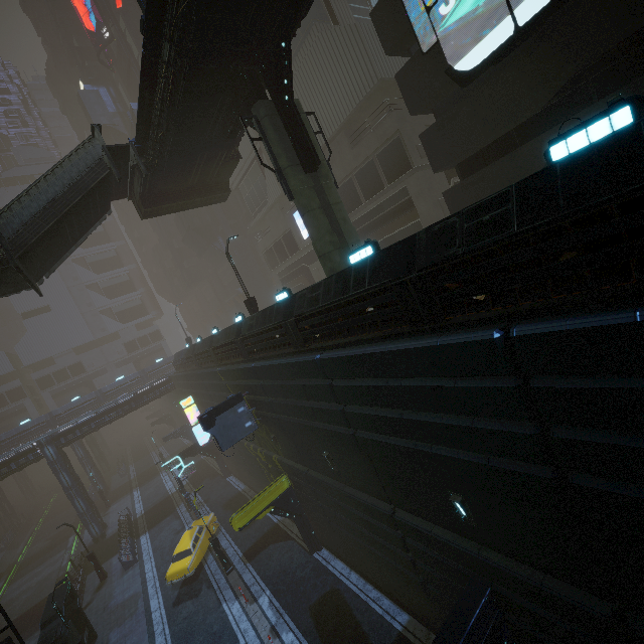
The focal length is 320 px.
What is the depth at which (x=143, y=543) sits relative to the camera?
28531mm

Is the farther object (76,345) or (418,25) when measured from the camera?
(76,345)

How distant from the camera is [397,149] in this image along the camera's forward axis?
2192cm

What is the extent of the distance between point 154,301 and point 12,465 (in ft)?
173

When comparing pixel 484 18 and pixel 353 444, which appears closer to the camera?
pixel 353 444

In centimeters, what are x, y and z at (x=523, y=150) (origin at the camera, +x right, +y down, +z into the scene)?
(813, -691, 1298)

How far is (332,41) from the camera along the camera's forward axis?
22172 mm

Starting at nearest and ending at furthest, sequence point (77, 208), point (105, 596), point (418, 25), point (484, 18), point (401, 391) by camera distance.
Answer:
1. point (401, 391)
2. point (484, 18)
3. point (418, 25)
4. point (77, 208)
5. point (105, 596)

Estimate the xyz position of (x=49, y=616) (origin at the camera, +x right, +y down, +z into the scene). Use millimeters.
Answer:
(-15084, 16310, 17844)

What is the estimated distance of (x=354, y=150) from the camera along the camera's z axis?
24281 millimetres

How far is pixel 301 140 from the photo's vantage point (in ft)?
40.6

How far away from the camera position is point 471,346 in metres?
5.95

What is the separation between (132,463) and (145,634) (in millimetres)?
44606

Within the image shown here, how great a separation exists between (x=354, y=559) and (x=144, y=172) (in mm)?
22078

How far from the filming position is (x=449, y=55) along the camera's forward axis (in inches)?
525

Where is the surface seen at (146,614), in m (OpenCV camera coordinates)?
(-11.00, 18.31, 20.17)

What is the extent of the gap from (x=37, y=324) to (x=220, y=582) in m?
68.0

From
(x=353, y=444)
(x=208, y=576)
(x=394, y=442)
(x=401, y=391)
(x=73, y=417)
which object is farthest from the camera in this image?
(x=73, y=417)

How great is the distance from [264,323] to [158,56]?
34.7 ft

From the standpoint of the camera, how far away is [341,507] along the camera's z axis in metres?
14.1

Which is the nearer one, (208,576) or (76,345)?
(208,576)

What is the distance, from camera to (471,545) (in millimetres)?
8648

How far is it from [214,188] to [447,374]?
20.8 metres
